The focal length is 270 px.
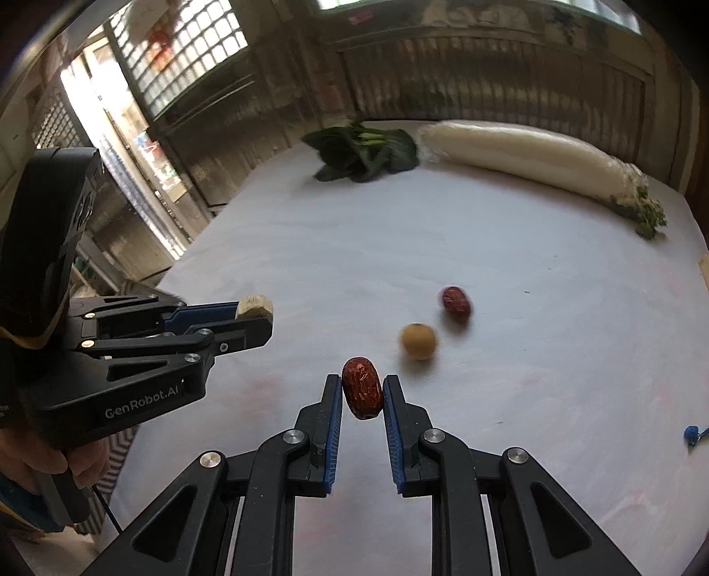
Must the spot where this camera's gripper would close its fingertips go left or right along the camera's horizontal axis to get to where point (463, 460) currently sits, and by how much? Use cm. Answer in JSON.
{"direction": "right", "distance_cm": 2.9}

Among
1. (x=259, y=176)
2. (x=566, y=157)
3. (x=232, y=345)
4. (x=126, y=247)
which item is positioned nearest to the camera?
(x=232, y=345)

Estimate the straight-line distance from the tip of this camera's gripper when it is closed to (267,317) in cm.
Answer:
7.3

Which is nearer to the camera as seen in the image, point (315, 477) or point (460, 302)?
point (315, 477)

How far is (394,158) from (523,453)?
1.198 feet

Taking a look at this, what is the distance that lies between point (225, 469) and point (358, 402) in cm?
6.2

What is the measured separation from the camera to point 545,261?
19.3 centimetres

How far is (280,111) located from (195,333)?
0.666 metres

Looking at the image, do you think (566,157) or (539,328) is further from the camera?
(566,157)

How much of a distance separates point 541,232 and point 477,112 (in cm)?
34.5

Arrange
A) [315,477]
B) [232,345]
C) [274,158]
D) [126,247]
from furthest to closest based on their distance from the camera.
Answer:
[126,247], [274,158], [232,345], [315,477]

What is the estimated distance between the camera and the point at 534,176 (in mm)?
245

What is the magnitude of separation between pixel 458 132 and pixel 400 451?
1.140ft

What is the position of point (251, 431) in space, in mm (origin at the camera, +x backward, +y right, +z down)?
(-177, -77, 86)

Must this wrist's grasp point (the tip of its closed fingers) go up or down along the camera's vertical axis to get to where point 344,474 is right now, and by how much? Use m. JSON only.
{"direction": "down", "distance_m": 0.062}

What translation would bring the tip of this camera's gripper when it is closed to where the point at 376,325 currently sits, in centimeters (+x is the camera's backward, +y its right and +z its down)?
(-7.5, 1.4, -2.8)

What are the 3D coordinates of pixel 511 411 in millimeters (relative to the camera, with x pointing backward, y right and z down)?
(-141, 95, 60)

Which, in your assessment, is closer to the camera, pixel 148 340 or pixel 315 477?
pixel 315 477

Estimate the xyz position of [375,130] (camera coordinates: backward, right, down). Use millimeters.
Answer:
(-362, 30, -292)

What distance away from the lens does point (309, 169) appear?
0.417 m

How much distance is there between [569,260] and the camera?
186 mm

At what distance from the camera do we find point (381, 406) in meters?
0.113

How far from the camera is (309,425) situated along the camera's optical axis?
86mm

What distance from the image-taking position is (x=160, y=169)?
1.345 m

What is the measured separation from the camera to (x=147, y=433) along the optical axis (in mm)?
195

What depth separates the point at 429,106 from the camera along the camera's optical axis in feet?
1.337

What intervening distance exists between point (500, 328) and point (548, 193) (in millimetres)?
204
